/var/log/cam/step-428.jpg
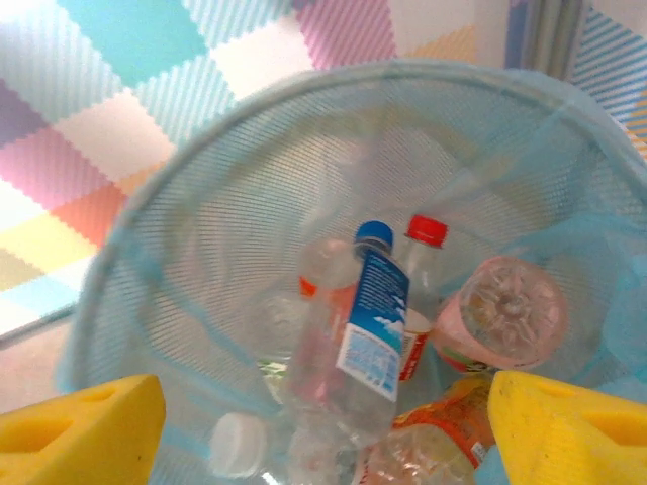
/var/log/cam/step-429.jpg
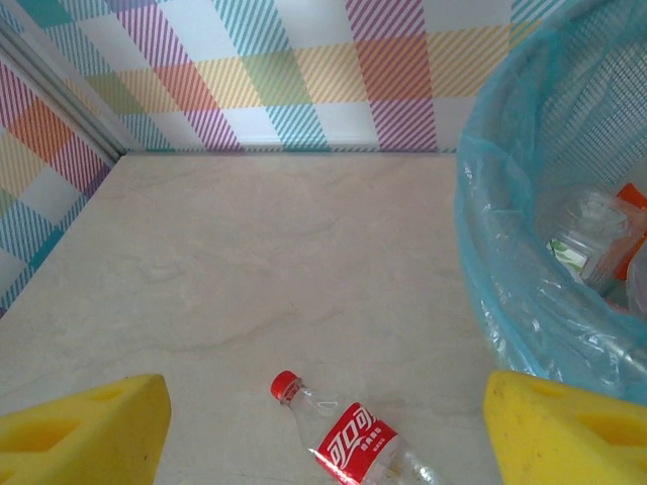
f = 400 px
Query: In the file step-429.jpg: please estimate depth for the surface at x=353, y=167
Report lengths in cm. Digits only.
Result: 60.2
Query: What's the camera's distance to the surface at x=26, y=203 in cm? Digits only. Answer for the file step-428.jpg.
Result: 45.0
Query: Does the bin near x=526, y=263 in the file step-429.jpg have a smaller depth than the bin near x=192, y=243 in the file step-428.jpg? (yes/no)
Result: yes
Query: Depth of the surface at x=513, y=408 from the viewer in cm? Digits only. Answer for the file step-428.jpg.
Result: 8.3
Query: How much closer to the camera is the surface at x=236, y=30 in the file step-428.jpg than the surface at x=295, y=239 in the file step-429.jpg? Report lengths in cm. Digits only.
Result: 19.2
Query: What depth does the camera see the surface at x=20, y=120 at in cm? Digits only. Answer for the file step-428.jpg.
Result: 37.8
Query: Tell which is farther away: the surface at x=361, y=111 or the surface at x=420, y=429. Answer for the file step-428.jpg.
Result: surface at x=361, y=111
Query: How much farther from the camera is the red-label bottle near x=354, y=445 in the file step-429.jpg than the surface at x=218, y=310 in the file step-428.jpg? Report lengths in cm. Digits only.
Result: 4.7
